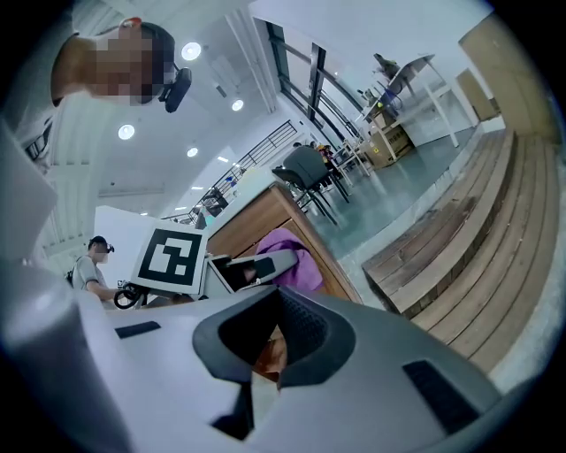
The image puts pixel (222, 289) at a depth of 4in.
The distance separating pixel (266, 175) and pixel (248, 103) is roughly 266in.
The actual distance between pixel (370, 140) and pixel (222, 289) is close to 88in.
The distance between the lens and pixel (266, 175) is 10in.
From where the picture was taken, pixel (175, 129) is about 142in away.
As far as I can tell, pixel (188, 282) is 4in from the camera.
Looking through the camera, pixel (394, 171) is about 47in away.
